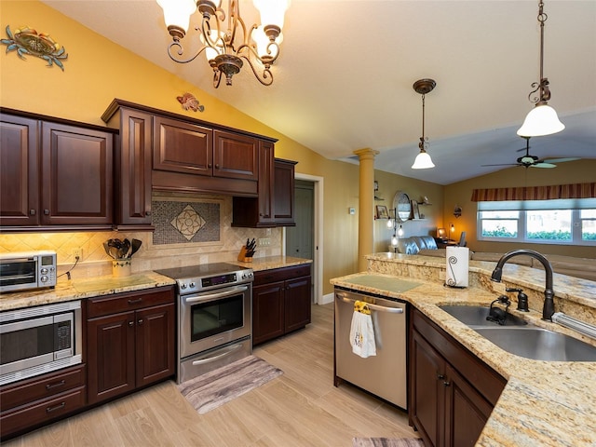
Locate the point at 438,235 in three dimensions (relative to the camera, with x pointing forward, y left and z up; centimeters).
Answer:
(866, -439, -36)

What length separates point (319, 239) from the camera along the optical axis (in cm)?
460

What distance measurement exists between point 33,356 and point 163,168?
1623 millimetres

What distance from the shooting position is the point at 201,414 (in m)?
2.06

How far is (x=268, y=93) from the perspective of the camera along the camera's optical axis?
10.3ft

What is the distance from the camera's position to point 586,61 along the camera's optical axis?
7.35 feet

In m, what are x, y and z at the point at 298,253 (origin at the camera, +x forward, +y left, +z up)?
(4.58, -0.01, -0.50)

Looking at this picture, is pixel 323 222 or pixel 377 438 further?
pixel 323 222

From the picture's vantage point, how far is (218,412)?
2.10 metres

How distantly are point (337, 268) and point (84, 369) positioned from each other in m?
3.74

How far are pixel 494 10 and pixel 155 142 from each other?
2.75m

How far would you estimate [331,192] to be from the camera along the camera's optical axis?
4828 mm

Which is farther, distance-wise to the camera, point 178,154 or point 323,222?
point 323,222

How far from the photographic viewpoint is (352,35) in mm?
2219

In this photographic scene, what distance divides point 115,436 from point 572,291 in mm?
2900

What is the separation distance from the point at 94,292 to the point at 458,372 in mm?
2372

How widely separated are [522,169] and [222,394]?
8.70 meters

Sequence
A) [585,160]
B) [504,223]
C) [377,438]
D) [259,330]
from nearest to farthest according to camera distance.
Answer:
[377,438] < [259,330] < [585,160] < [504,223]

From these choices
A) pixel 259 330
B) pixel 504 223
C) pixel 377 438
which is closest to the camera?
pixel 377 438

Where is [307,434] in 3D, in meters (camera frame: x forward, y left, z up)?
(1.90, -0.07, -1.45)

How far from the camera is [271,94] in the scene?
3.14m

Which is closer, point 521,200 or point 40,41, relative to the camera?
point 40,41

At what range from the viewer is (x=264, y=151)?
10.7ft
